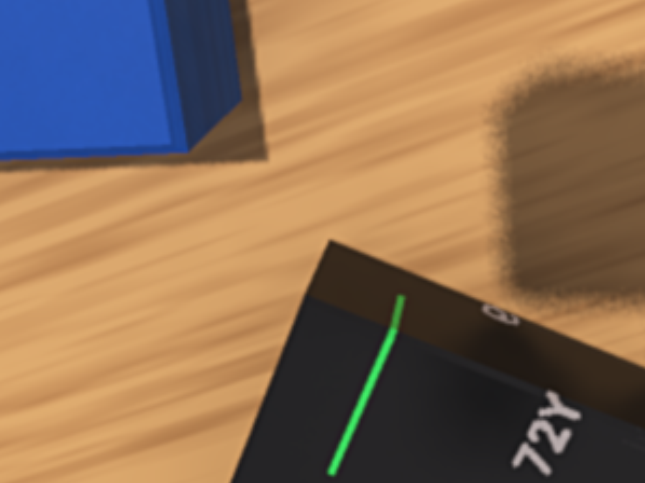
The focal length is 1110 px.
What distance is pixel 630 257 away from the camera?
149 millimetres

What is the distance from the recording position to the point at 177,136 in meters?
0.123

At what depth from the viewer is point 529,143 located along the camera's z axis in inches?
5.74

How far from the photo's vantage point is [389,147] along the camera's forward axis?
0.149 m

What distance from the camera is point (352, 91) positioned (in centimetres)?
14.7

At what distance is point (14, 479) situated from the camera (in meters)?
0.176
